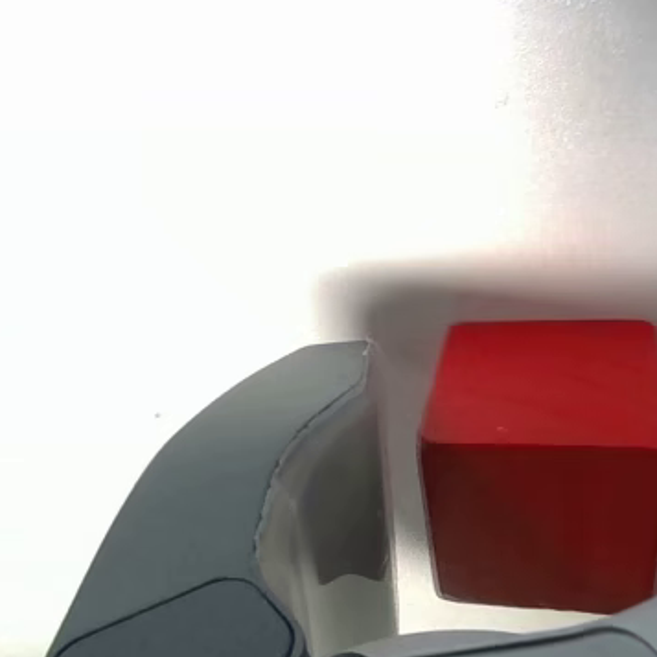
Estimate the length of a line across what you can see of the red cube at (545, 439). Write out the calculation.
True span ≈ 5.4 cm
Opposite edges: (545, 322), (545, 606)
Span in the image = 606 - 322 = 284 px
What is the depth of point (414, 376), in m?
0.159
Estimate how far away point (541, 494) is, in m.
0.115
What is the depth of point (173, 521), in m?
0.084
